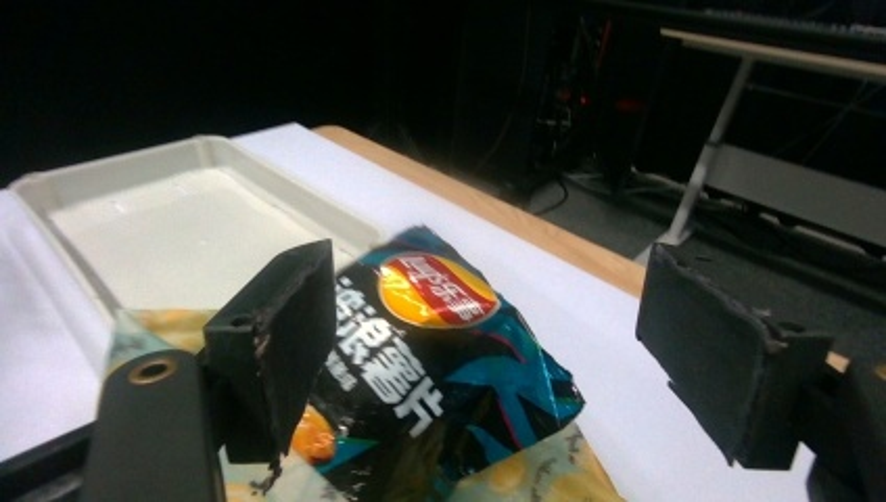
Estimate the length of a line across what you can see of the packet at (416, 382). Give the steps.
Actual size ≈ 12.6 cm
Endpoints: (343, 271), (476, 471)
Size in the image = √((476 − 343)² + (471 − 271)²) = 240 px
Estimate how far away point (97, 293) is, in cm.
33.3
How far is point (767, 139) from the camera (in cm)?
146.7
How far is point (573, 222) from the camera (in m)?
1.705
